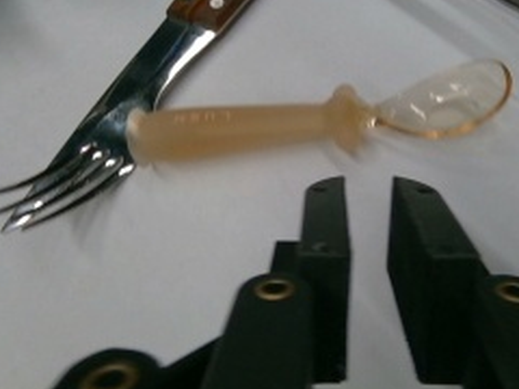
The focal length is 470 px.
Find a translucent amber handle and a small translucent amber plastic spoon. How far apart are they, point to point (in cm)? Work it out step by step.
Translucent amber handle: at (176, 135), depth ≈ 15.8 cm
Small translucent amber plastic spoon: at (446, 106), depth ≈ 16.6 cm
Gap in the image plane ≈ 9.3 cm
Depth gap = 16.6 − 15.8 = 0.8 cm
Total distance = √(gap in the image plane² + depth gap²) = √(9.3² + 0.8²) = 9.3 cm
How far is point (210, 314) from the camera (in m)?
0.142
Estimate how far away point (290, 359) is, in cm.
5.6
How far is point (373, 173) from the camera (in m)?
0.158
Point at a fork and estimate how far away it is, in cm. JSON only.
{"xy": [91, 165], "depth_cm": 17.0}
